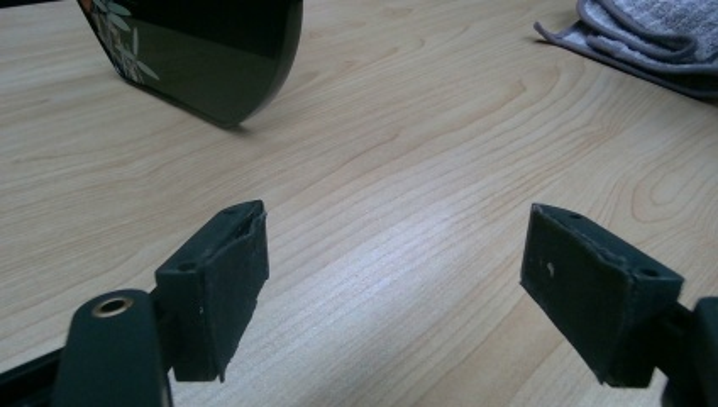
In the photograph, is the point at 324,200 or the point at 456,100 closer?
the point at 324,200

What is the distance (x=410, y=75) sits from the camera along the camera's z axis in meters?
0.289

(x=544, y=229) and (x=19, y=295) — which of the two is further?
(x=19, y=295)

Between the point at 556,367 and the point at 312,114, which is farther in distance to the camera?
the point at 312,114

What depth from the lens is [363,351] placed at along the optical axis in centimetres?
13.8

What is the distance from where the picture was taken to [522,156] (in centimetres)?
22.7

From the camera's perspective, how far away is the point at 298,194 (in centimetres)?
19.2

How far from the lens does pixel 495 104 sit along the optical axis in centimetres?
26.7

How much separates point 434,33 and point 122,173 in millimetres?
291

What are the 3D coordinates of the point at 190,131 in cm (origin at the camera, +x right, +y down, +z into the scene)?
(-10.2, -4.4, 22.1)

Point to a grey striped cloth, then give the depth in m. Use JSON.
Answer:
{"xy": [651, 33], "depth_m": 0.311}

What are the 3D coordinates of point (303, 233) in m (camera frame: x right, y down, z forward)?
(-0.026, 0.014, 0.175)

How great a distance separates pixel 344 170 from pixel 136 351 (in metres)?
0.162

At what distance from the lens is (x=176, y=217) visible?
0.576 feet

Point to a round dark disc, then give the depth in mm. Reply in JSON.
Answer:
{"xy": [210, 51], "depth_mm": 197}

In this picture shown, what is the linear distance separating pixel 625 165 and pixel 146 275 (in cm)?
27.3

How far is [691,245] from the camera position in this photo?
18.7 cm

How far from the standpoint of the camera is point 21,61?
26.3 centimetres
